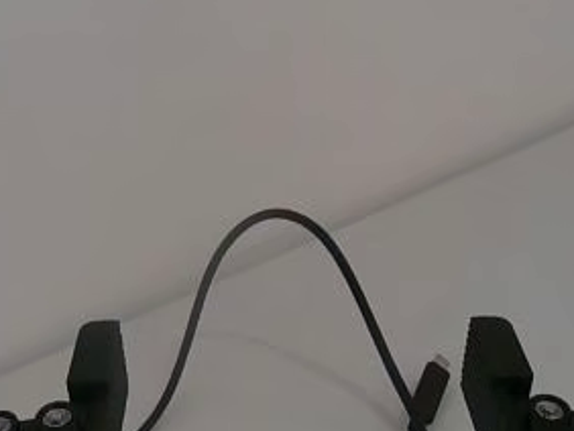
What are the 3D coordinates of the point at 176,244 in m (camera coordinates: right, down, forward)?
(-0.062, 0.017, 0.443)

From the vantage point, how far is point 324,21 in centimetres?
45.4

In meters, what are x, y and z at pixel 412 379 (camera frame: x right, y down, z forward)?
(0.057, 0.075, 0.366)

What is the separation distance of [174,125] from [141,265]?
7.9 cm

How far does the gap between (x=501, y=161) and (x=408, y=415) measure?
25.6cm

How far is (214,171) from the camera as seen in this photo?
1.450 ft

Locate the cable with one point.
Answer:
(363,305)

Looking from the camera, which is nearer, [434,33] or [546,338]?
[546,338]

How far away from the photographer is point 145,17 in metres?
0.40

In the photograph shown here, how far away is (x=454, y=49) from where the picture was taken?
514 mm

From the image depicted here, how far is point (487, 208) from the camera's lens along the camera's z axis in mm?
490

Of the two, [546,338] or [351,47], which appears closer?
[546,338]

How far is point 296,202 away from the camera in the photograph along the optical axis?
0.48m

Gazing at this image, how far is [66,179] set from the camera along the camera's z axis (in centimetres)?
39.6

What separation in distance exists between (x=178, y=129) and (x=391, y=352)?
0.523ft

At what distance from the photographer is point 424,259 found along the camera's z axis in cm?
44.6

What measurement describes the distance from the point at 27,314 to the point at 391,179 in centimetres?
23.9
